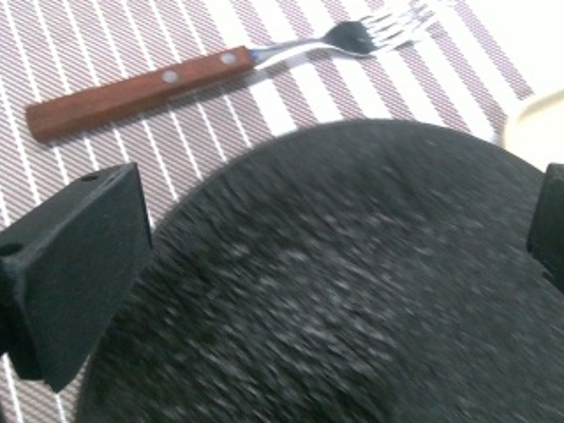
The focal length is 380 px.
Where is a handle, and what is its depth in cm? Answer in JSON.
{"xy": [85, 110], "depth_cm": 15.8}
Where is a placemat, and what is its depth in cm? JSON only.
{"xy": [30, 50], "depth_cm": 17.3}
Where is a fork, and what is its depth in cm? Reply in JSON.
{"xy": [393, 27], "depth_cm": 20.3}
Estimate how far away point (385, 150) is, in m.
0.157
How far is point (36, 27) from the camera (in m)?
0.177
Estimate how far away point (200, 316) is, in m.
0.134
